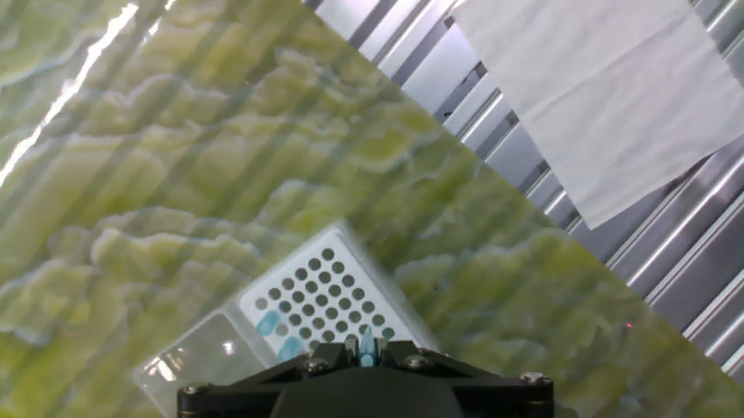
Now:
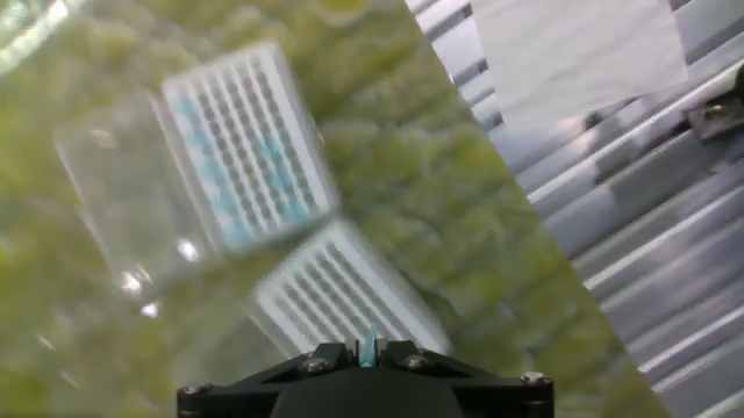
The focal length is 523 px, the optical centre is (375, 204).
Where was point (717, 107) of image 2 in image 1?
out of view
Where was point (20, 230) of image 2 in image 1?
out of view
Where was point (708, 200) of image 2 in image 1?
out of view
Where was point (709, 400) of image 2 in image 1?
out of view
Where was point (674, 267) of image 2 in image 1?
out of view
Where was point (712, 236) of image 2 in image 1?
out of view
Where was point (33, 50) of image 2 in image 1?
out of view
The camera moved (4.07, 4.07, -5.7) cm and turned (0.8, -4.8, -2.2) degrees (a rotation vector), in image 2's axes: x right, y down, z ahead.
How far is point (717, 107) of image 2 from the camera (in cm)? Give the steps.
In image 1: out of view, so can't triangulate
Depth ≈ 40.1 cm
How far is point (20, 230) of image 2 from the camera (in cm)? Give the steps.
In image 1: out of view, so can't triangulate
Depth ≈ 47.0 cm
